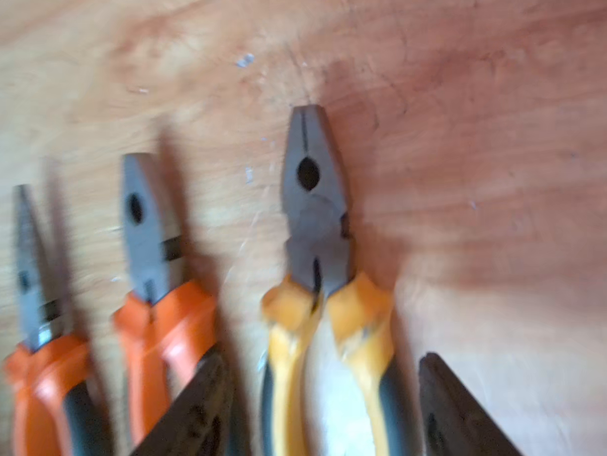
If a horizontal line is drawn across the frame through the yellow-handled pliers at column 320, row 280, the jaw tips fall below it.
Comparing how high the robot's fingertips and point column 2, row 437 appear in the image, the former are higher.
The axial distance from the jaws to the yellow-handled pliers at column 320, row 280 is 27 mm.
